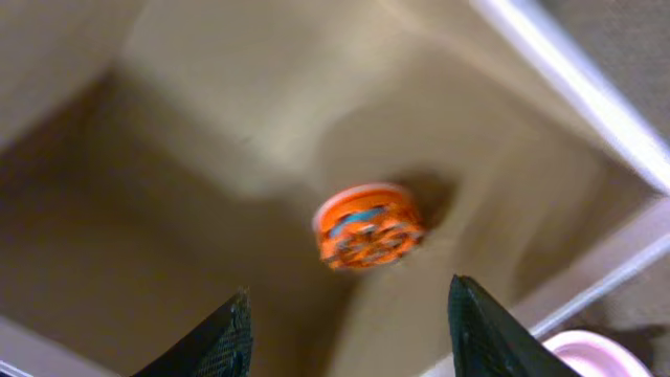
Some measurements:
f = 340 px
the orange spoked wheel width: 5.3 centimetres
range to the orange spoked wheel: 16.3 centimetres
